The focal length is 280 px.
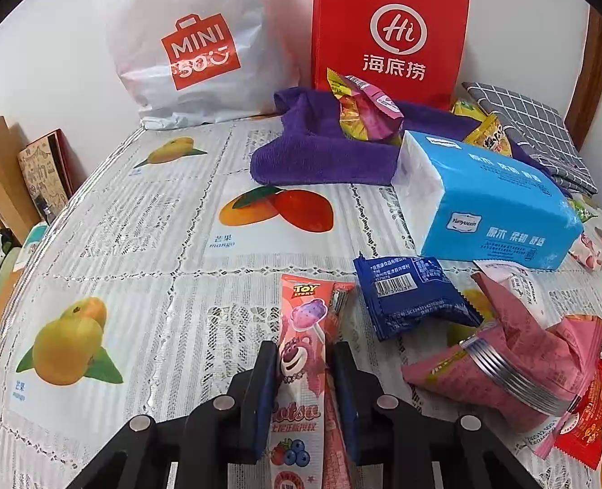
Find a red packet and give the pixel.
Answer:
(589, 413)

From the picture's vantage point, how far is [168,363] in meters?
0.113

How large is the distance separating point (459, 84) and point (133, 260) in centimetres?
59.0

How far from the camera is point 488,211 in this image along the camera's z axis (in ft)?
0.467

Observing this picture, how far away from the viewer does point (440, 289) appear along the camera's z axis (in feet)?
0.422

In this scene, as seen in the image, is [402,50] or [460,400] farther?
[402,50]

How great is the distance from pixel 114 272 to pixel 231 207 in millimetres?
96

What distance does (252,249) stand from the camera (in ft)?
0.555

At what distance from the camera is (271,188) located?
0.218 m

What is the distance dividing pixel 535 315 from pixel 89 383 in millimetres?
253

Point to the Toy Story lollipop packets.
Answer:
[304, 400]

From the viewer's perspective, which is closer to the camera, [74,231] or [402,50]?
[74,231]

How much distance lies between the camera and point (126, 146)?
31.7cm

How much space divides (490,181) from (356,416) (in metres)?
0.158

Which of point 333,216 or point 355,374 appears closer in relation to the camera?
point 355,374

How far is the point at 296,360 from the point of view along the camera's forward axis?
0.096 metres

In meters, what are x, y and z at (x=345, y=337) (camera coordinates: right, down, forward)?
(0.021, 0.044, 0.127)

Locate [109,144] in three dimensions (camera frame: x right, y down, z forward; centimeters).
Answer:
(-41.8, -23.6, 48.2)

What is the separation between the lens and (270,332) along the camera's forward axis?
12.9cm
